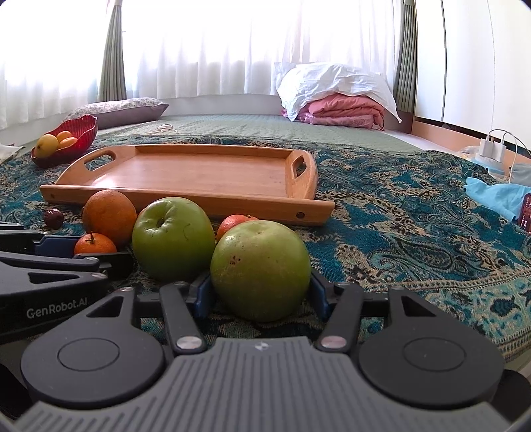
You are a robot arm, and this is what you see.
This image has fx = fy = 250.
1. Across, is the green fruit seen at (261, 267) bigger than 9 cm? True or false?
False.
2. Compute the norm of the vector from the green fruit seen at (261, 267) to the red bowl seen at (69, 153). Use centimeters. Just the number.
58.9
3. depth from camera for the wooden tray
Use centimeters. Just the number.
31.9
